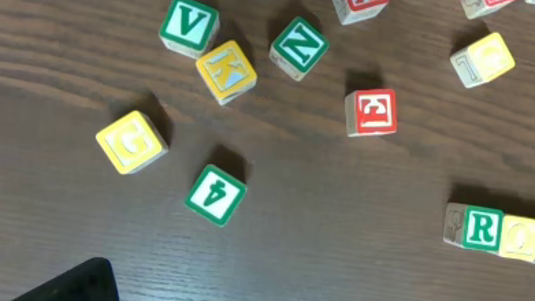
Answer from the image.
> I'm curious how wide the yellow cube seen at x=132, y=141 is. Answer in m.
0.033 metres
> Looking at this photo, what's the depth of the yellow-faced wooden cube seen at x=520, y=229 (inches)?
12.7 inches
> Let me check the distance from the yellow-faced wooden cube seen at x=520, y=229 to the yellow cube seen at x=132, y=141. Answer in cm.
27.5 centimetres
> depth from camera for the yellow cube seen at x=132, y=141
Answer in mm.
277 millimetres
